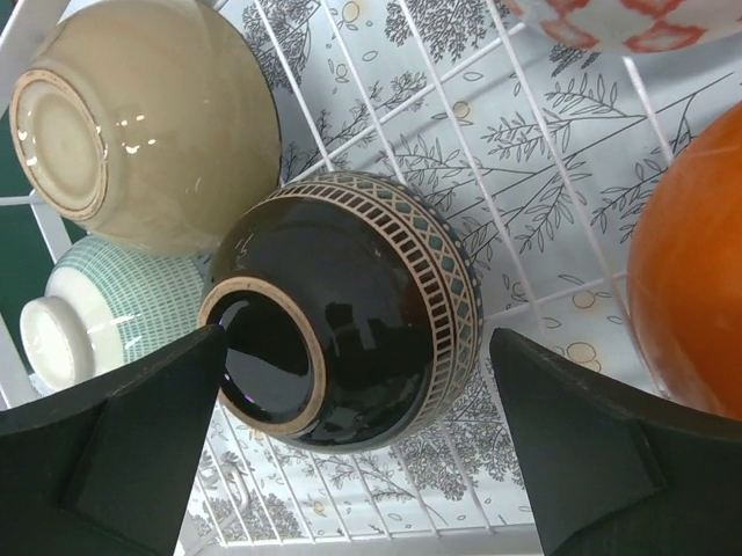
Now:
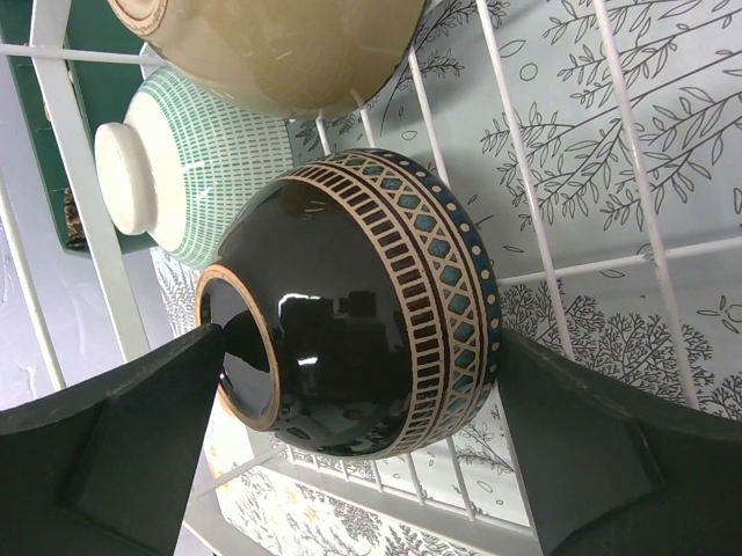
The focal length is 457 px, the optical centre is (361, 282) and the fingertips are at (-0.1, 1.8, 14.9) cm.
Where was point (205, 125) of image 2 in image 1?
[129, 279]
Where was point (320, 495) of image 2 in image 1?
out of view
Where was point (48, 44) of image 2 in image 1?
out of view
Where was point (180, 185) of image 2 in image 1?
[115, 335]
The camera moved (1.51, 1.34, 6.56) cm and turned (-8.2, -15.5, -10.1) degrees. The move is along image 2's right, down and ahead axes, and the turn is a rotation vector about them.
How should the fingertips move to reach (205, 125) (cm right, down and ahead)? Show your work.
Match in image 1: (129, 279)
Lens distortion: small
With the camera's turn undone = (129, 279) rotated by (8.2, 15.5, 10.1) degrees = (275, 189)
Shift in x = 275 − 205 = 70 px
Pixels from centre = 275 − 361 = -86 px
Depth = (focal length × move right − pixels from centre × move ahead) ÷ shift = (457 × 1.51 − (-86) × 6.56) ÷ 70 = (690.07 − (-564.16)) ÷ 70 = 1254.23 ÷ 70 = 17.9 cm
Right of the camera = (x − centre x) × depth ÷ focal length = (205 − 361) × 17.9 ÷ 457 = -6.1 cm
Down from the camera = (y − centre y) × depth ÷ focal length = (125 − 282) × 17.9 ÷ 457 = -6.1 cm
Offset = (right, down, depth) − fingertips = (-6.1, -6.1, 17.9) − (-0.1, 1.8, 14.9) = (-6.0, -7.9, 3.0) cm
Between the fingers? no
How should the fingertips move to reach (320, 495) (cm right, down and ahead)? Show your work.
Match in image 1: out of view, so can't triangulate
Depth by eye ≈ 35.6 cm
Right of the camera ≈ -3.3 cm
Down from the camera ≈ 16.8 cm
Offset = (right, down, depth) − fingertips = (-3.3, 16.8, 35.6) − (-0.1, 1.8, 14.9) = (-3.2, 15.0, 20.7) cm
Between the fingers? no
